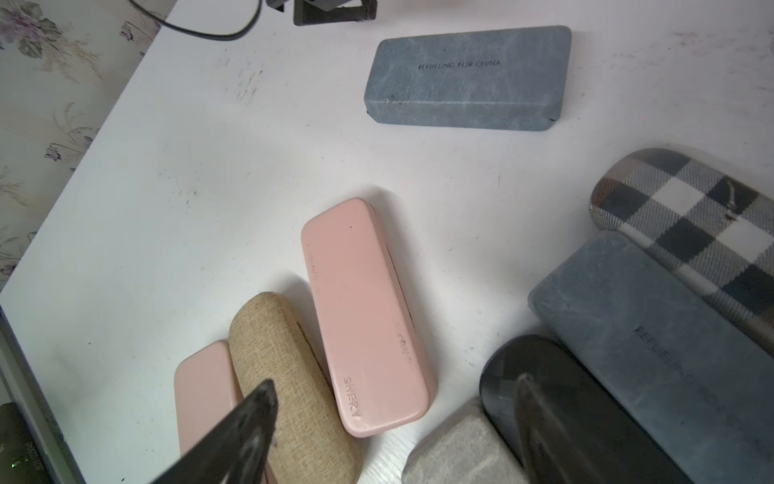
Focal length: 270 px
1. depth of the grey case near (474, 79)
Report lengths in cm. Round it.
21 centimetres.
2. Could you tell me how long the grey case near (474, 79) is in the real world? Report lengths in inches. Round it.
6 inches.
